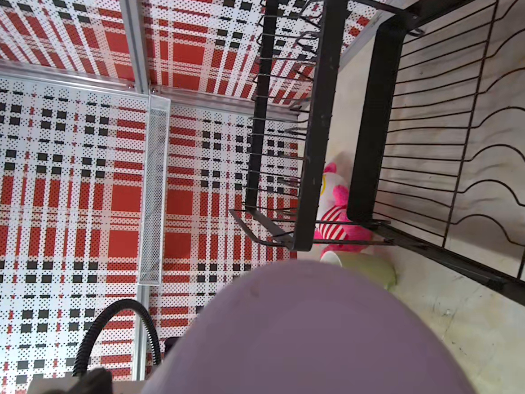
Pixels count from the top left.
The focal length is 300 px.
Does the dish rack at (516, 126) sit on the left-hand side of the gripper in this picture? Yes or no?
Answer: No.
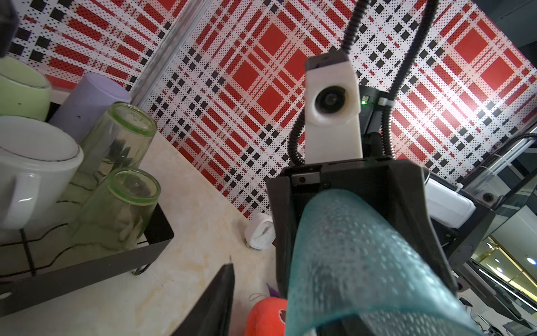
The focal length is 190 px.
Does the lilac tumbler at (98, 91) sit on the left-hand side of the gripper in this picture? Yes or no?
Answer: Yes.
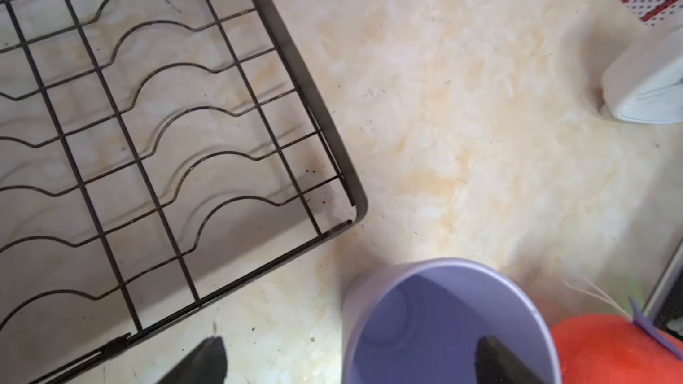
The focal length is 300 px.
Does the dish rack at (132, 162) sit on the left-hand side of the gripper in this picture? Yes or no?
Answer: Yes.
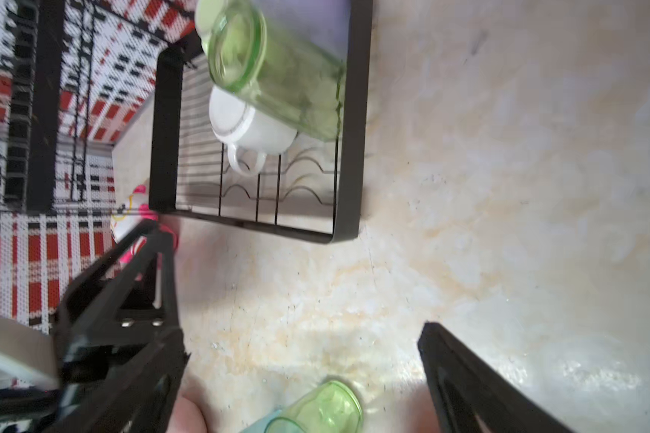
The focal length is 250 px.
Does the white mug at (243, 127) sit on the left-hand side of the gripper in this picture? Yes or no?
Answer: Yes.
